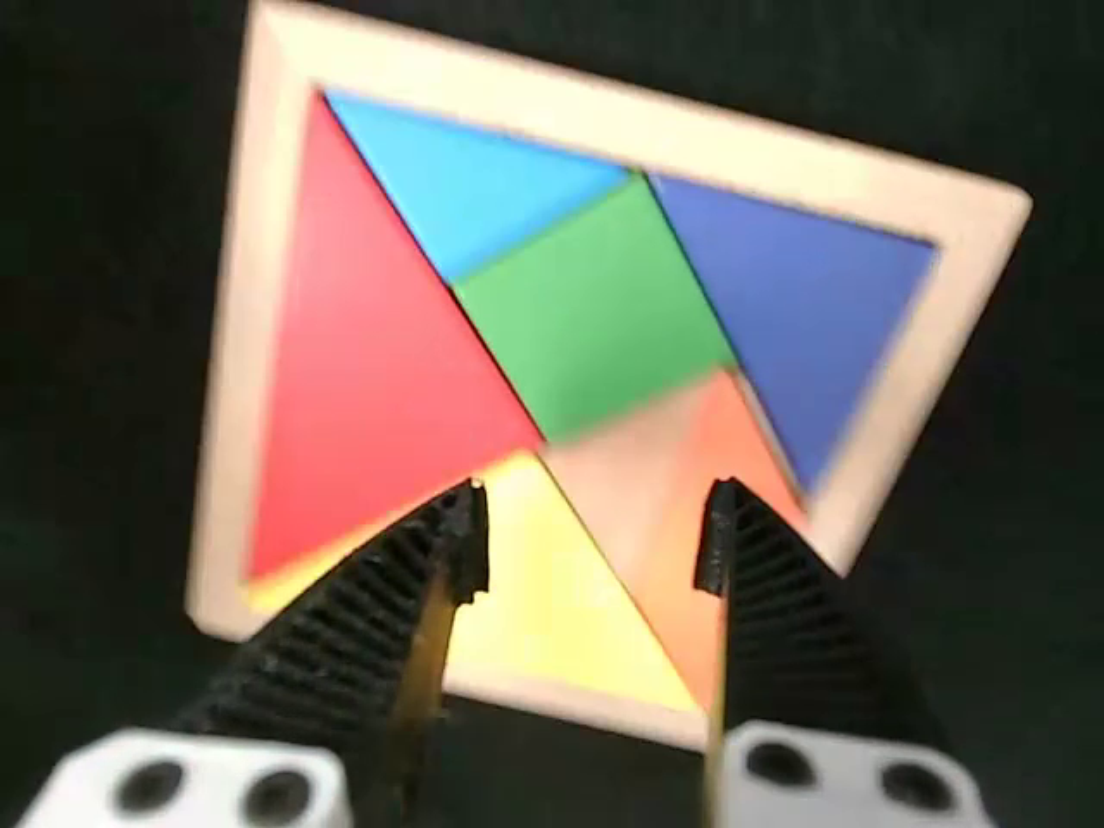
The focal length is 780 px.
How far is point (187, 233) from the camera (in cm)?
14.1
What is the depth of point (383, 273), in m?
0.138
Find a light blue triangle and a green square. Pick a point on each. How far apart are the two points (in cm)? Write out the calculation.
Light blue triangle: pixel (473, 190), depth ≈ 13.3 cm
Green square: pixel (595, 319), depth ≈ 14.0 cm
Difference across the image ≈ 3.0 cm
Depth difference = 14.0 − 13.3 = 0.7 cm
Distance = √(difference across the image² + depth difference²) = √(3.0² + 0.7²) = 3.1 cm
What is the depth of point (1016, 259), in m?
0.136
